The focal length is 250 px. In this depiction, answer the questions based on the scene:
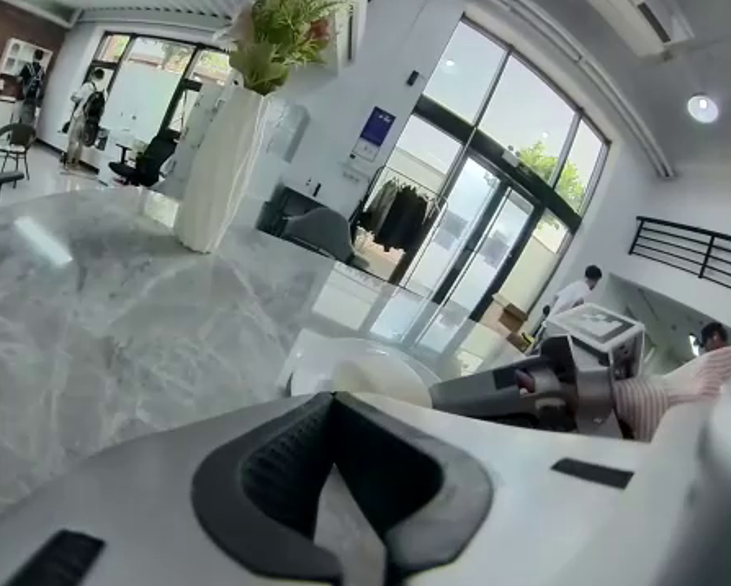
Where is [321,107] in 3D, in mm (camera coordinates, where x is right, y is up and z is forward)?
(-500, 2366, 2632)

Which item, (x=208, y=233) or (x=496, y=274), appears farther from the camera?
(x=496, y=274)

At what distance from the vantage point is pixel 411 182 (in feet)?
10.774

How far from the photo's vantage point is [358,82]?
2.566 m

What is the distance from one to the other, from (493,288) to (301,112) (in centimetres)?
386.4

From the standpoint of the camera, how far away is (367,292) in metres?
0.518

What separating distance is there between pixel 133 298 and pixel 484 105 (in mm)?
4381

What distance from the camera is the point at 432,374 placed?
12.94 inches

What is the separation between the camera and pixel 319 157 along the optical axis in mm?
2854

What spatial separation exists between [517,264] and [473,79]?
9.767 ft

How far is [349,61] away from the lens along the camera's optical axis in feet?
7.971

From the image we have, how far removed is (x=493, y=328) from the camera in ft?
12.317

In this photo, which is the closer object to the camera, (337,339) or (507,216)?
(337,339)

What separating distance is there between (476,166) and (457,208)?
0.705 metres

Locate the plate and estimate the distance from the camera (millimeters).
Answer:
(354, 377), 234 millimeters

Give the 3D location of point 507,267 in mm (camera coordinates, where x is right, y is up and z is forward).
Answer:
(2384, 393, 3936)

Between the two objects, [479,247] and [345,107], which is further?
[479,247]

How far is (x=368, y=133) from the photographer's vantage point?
2818mm
